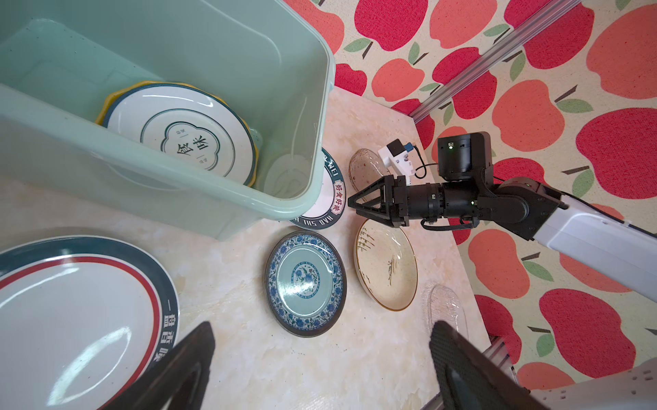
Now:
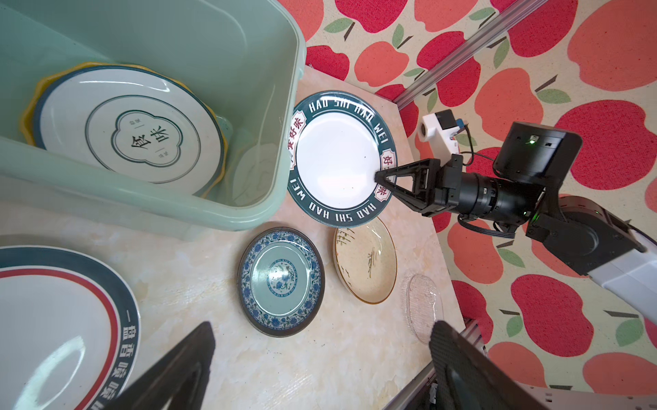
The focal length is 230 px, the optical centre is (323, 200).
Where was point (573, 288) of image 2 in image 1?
[609, 304]
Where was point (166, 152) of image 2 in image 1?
[205, 159]
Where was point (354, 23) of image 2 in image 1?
[372, 42]
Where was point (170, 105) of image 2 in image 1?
[211, 117]
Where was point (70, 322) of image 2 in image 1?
[120, 307]
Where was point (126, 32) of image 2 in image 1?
[176, 54]
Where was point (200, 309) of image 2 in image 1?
[230, 305]
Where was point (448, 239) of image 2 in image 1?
[469, 251]
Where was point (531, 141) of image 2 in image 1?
moved
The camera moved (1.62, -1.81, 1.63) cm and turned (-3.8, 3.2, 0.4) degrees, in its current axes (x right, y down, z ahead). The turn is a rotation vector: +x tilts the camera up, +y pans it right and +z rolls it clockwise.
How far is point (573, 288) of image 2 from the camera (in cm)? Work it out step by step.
In image 1: (609, 304)
Lens distortion: small
Corrected for the turn = (609, 304) rotated by (3.8, -3.2, -0.4) degrees = (572, 279)
Shift in y = 279 - 288 = -9 px, too small to triangulate
Depth by eye ≈ 54.7 cm
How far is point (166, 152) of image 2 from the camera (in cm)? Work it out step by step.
In image 1: (205, 159)
Lens distortion: small
Corrected for the turn = (205, 159) rotated by (3.8, -3.2, -0.4) degrees = (186, 142)
Shift in x = 186 - 166 = 20 px
Pixels from centre = 186 - 323 = -137 px
Depth = (focal length · move right - pixels from centre · move ahead) / shift = (230 · 1.62 - (-137) · 1.63) / 20 = (372.6 - (-223.31)) / 20 = 595.91 / 20 = 29.8 cm
